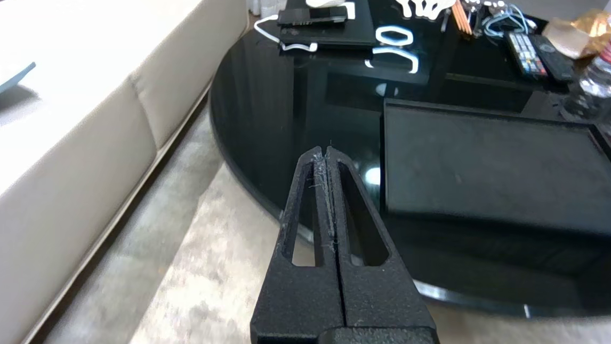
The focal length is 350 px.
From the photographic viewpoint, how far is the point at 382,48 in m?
0.829

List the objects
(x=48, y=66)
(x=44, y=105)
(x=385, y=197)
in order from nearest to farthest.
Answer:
(x=385, y=197) → (x=44, y=105) → (x=48, y=66)

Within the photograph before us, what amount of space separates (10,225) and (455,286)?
0.661m

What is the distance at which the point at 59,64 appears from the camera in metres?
0.759

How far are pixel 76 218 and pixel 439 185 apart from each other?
0.689 metres

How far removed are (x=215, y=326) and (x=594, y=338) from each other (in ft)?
2.853

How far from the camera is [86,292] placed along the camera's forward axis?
2.720ft

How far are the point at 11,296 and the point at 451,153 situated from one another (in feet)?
2.544

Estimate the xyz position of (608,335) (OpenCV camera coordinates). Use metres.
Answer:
(0.699, 0.378, 0.806)

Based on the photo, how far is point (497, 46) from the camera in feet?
2.805

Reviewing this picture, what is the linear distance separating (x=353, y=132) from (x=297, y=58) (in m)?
0.272

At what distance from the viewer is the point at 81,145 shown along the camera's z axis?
25.99 inches

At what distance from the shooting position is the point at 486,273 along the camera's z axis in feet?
1.350

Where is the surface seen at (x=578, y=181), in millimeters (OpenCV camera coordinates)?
(408, 14, 524)

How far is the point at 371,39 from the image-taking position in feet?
2.675

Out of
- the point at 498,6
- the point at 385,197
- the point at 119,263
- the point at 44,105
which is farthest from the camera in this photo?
the point at 498,6

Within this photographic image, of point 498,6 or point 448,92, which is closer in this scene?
point 448,92

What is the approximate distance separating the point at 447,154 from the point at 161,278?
727 mm

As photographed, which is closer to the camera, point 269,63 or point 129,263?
point 269,63

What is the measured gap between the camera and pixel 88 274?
862 millimetres

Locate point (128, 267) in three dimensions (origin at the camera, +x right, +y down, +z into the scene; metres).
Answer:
(-0.460, 0.250, 0.878)

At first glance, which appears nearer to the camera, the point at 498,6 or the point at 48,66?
the point at 48,66

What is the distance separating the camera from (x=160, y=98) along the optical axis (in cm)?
93.0
